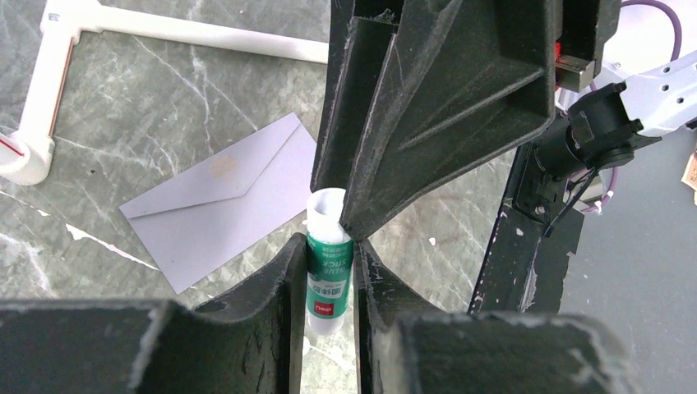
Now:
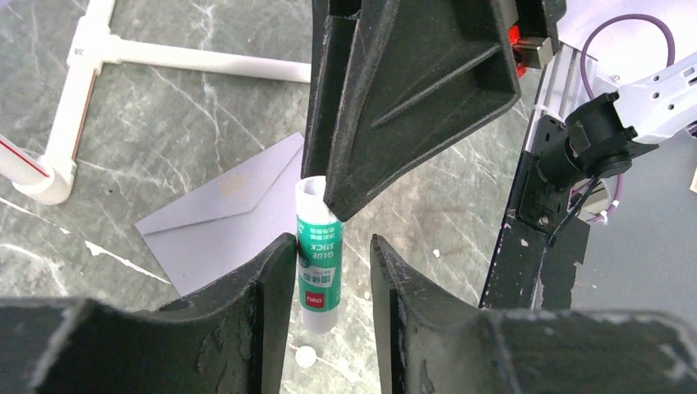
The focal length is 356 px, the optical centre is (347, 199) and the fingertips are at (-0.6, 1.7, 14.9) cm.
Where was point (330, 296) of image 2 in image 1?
[339, 305]
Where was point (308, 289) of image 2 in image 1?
[318, 299]
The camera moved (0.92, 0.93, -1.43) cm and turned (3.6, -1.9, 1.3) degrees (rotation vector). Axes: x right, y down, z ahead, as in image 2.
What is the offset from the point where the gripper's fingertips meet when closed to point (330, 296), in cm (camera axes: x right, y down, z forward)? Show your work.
In image 1: (339, 305)
Lens distortion: small
Without the rotation = (339, 305) rotated by (-3.6, 1.9, -1.3) degrees = (353, 330)
Shift in y = 330 − 296 = 34 px
Pixels from centre = 330 − 199 = 131 px
Depth = (focal length × move down − pixels from centre × move ahead) ÷ shift = (356 × 0.93 − 131 × (-1.43)) ÷ 34 = (331.08 − (-187.33)) ÷ 34 = 518.41 ÷ 34 = 15.2 cm
Right of the camera = (x − centre x) × depth ÷ focal length = (330 − 347) × 15.2 ÷ 356 = -0.7 cm
Down from the camera = (y − centre y) × depth ÷ focal length = (296 − 199) × 15.2 ÷ 356 = 4.1 cm
Offset = (right, down, depth) − fingertips = (-0.7, 4.1, 15.2) − (-0.6, 1.7, 14.9) = (-0.1, 2.4, 0.3) cm
Would closing now pinch that exact spot? maybe
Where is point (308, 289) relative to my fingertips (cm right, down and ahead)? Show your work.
In image 1: (318, 299)
Lens distortion: small
Without the rotation = (318, 299) rotated by (-3.6, 1.9, -1.3) degrees = (332, 324)
Shift in y = 324 − 289 = 35 px
Pixels from centre = 324 − 199 = 125 px
Depth = (focal length × move down − pixels from centre × move ahead) ÷ shift = (356 × 0.93 − 125 × (-1.43)) ÷ 35 = (331.08 − (-178.75)) ÷ 35 = 509.83 ÷ 35 = 14.6 cm
Right of the camera = (x − centre x) × depth ÷ focal length = (308 − 347) × 14.6 ÷ 356 = -1.6 cm
Down from the camera = (y − centre y) × depth ÷ focal length = (289 − 199) × 14.6 ÷ 356 = 3.7 cm
Offset = (right, down, depth) − fingertips = (-1.6, 3.7, 14.6) − (-0.6, 1.7, 14.9) = (-1.0, 2.0, -0.3) cm
Would closing now pinch that exact spot? yes
